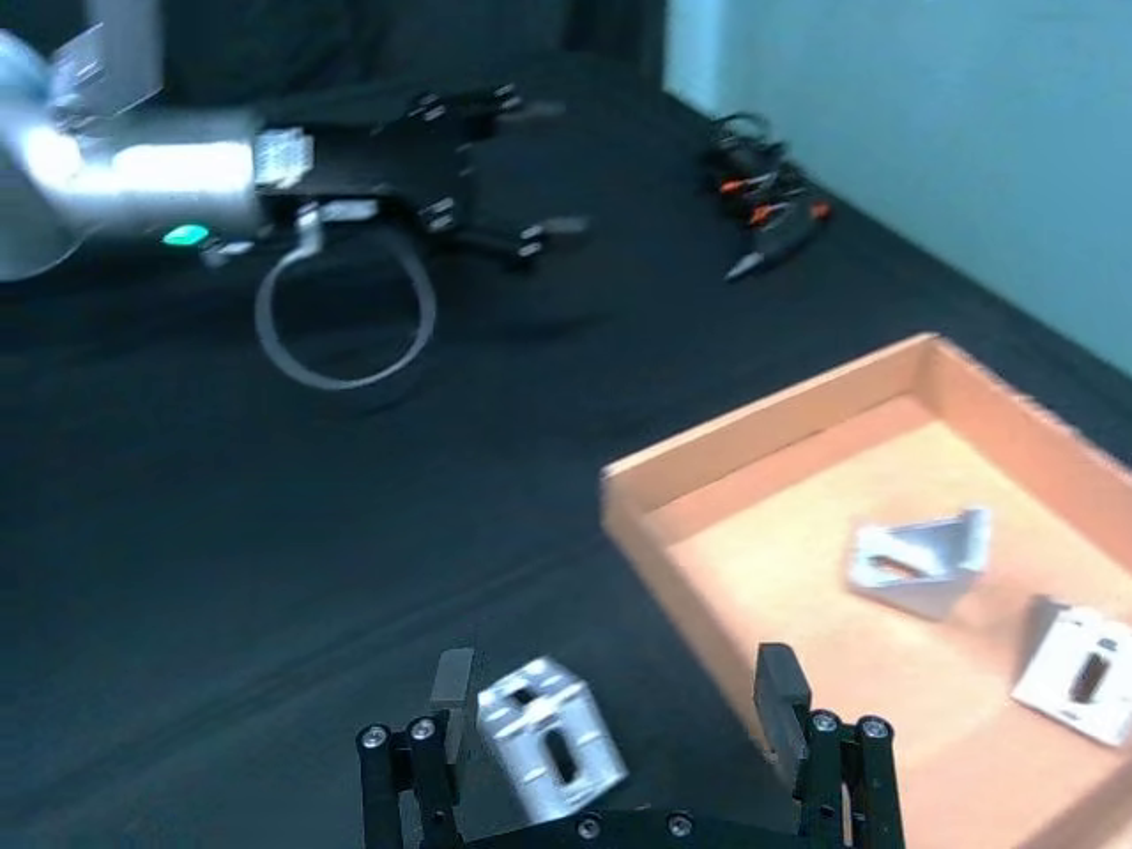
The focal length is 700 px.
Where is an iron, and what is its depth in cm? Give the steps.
Location: (543, 740)
Edge pixels: (501, 765), (599, 711)
Size in pixels = sqrt((599 - 501)**2 + (765 - 711)**2) = 112 px
Physical size ~ 3.8 cm
Distance = focal length * physical size / size in pixels = 700 * 3.8 / 112 = 23.8 cm
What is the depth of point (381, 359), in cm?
40.6
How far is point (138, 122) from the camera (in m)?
0.299
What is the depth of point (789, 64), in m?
0.911
